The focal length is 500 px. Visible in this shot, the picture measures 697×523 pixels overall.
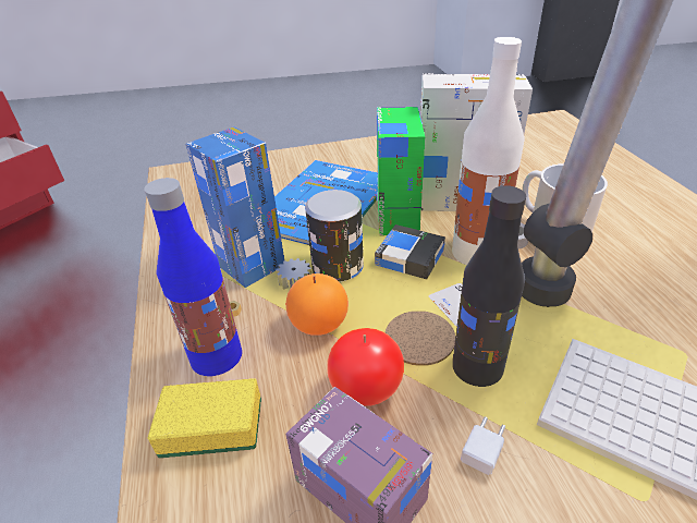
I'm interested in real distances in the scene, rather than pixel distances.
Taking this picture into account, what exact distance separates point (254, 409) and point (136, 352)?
0.196 metres

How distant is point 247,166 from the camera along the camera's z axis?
61.0 cm

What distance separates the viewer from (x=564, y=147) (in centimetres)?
99.5

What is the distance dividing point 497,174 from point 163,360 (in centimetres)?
46.3

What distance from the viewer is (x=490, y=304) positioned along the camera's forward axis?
0.469m

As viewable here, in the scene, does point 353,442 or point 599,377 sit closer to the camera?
point 353,442

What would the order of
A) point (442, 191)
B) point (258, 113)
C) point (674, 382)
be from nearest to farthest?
point (674, 382)
point (442, 191)
point (258, 113)

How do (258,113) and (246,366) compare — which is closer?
(246,366)

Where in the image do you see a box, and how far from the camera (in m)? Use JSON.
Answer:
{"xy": [400, 167], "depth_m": 0.704}

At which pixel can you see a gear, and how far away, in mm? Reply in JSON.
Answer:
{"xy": [292, 272], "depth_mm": 687}

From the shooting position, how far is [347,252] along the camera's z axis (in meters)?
0.664

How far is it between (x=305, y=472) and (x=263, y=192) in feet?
1.138

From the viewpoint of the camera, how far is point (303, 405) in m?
0.542

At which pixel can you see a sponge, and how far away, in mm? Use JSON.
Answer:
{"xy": [206, 418], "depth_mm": 495}

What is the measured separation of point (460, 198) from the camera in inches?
26.36

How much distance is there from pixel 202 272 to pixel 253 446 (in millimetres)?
179

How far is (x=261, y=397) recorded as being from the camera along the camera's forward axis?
1.820 ft

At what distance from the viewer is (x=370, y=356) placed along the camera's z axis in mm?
496

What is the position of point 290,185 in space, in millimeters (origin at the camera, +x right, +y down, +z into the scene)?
(-103, -135, 895)

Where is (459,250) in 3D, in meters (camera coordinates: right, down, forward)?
(0.161, -0.017, 0.711)

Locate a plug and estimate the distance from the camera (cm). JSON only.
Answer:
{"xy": [482, 448], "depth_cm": 46.8}
